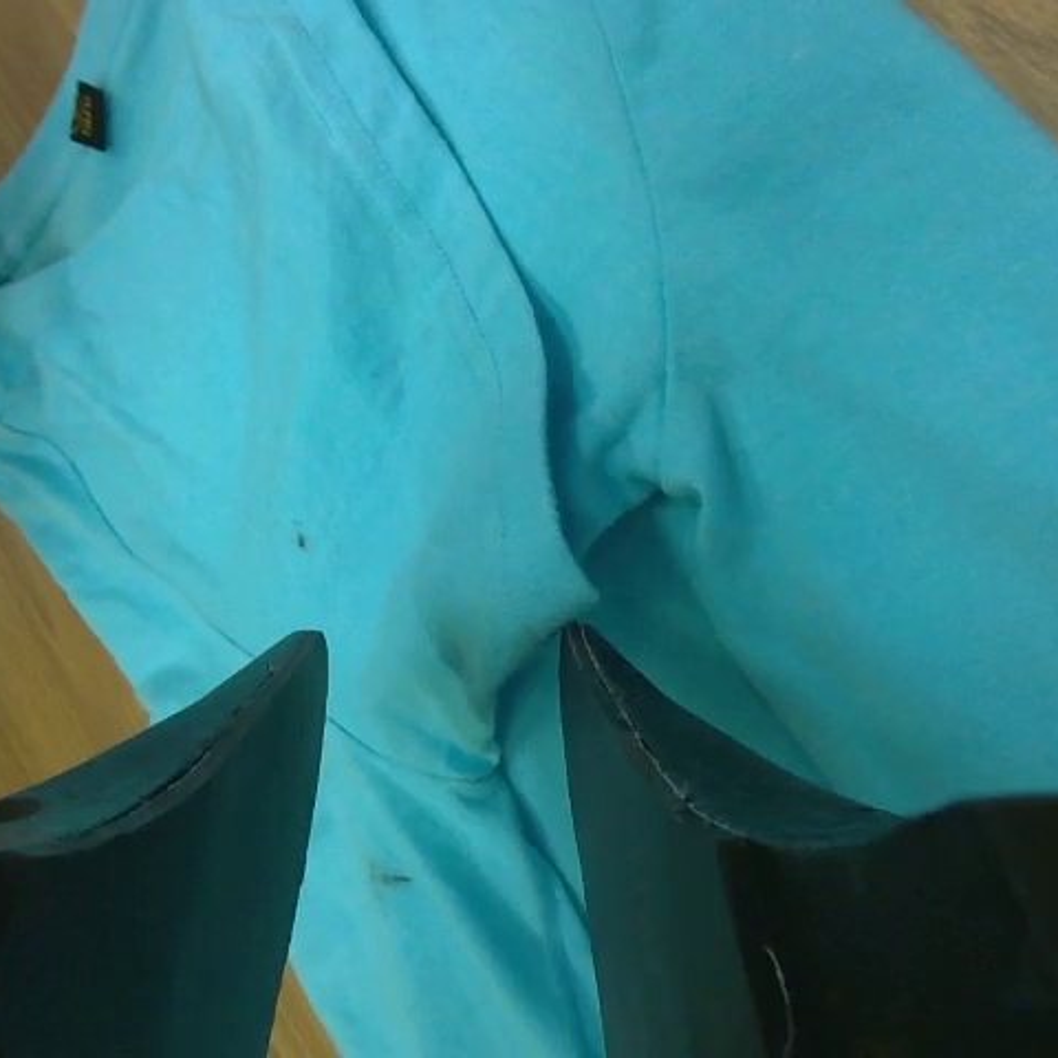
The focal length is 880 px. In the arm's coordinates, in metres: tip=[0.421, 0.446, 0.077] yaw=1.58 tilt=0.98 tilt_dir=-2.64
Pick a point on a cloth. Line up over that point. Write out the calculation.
Cloth: pixel (439, 331)
Spot straight below the gripper: (494, 634)
Gap right in the image ≈ -0.017 m
Gap up in the image ≈ 0.058 m
Image right, in the arm's axes = (cos(yaw), sin(yaw)) = (cos(1.58), sin(1.58)) = (-0.009, 1.000)
Image up, in the arm's axes = (-sin(yaw), cos(yaw)) = (-1.000, -0.009)
Move = gap right × image right + gap up × image up = -0.017 × (-0.009, 1.000) + 0.058 × (-1.000, -0.009) = (-0.058, -0.018) m
Target = tip + move = (0.421, 0.446) + (-0.058, -0.018) = (0.363, 0.428) m
Distance to move = √((-0.058)² + (-0.018)²) = 0.061 m
Already lined up (within 0.02 m)? 0.061 ≥ 0.02, so no
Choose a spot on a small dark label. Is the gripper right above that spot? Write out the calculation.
Small dark label: pixel (87, 122)
Spot straight below the gripper: (494, 634)
Gap right in the image ≈ -0.137 m
Gap up in the image ≈ 0.129 m
Image right, in the arm's axes = (cos(yaw), sin(yaw)) = (cos(1.58), sin(1.58)) = (-0.009, 1.000)
Image up, in the arm's axes = (-sin(yaw), cos(yaw)) = (-1.000, -0.009)
Move = gap right × image right + gap up × image up = -0.137 × (-0.009, 1.000) + 0.129 × (-1.000, -0.009) = (-0.128, -0.138) m
Target = tip + move = (0.421, 0.446) + (-0.128, -0.138) = (0.293, 0.308) m
Distance to move = √((-0.128)² + (-0.138)²) = 0.188 m
Lined up (within 0.02 m)? 0.188 ≥ 0.02, so no
